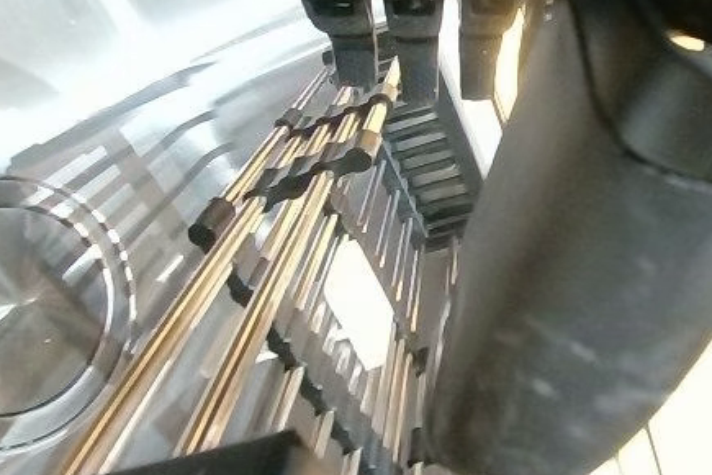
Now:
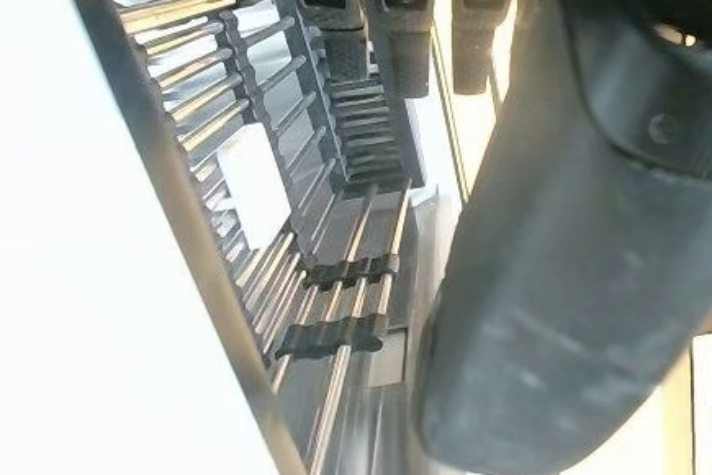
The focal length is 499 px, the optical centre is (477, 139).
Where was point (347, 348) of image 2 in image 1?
hidden
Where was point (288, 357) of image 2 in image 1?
[416, 459]
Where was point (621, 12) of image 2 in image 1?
on the gripper
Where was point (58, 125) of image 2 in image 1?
out of view
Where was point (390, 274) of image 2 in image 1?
hidden
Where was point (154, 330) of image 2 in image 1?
out of view
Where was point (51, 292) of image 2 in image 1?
out of view
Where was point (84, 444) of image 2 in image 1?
out of view
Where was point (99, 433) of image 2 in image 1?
out of view
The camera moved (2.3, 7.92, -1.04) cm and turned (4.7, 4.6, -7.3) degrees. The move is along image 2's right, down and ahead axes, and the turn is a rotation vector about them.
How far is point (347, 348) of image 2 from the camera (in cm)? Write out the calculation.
Same point in image 1: hidden, so can't triangulate
Depth: about 28.3 cm
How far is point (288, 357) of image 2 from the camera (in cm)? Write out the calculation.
Same point in image 1: (416, 459)
Lens distortion: small
With the camera's turn undone = (416, 459) rotated by (-4.7, -4.6, 7.3) degrees = (324, 512)
Disparity in y = 512 - 357 = 155 px
Pixels from centre = 512 - 139 = 373 px
Depth = (focal length * move down - pixels from centre * move ahead) / disparity = (499 * 7.92 - 373 * (-1.04)) / 155 = (3952.08 - (-387.92)) / 155 = 4340 / 155 = 28.0 cm
